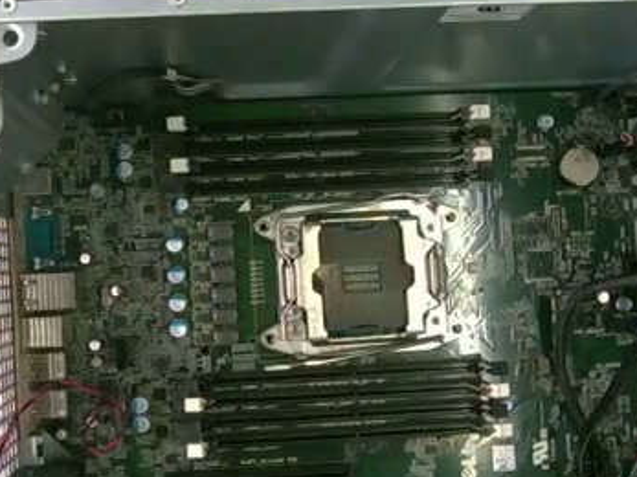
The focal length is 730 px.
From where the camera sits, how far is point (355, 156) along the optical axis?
36.8 centimetres

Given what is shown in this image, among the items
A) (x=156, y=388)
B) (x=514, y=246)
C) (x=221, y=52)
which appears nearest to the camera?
(x=221, y=52)

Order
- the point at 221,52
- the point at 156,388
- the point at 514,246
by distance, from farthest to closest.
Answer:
the point at 514,246
the point at 156,388
the point at 221,52

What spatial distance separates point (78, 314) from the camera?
347 mm

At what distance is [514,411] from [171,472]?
175 millimetres

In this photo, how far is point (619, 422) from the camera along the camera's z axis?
38.0 centimetres

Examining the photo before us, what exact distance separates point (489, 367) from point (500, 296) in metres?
0.036

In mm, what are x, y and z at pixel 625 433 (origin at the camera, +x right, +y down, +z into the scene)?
(154, 99, 381)

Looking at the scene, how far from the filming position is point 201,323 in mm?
355

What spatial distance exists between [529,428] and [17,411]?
9.82 inches

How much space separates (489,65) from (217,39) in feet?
0.449

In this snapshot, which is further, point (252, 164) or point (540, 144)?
point (540, 144)

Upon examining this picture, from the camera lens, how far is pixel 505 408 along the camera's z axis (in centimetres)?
36.9

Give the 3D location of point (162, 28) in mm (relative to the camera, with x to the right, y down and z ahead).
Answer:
(-50, -67, 227)

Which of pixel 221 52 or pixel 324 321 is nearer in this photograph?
pixel 221 52

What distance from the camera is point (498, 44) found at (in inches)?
11.95

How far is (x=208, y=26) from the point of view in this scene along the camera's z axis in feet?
0.765

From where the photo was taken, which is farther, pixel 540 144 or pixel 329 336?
pixel 540 144

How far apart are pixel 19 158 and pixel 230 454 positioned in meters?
0.177

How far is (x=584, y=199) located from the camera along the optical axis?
385mm

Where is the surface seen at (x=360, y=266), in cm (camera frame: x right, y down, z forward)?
(2.0, 1.4, 36.5)

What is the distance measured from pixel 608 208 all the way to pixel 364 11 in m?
0.213

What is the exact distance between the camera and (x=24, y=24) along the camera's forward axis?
0.684ft
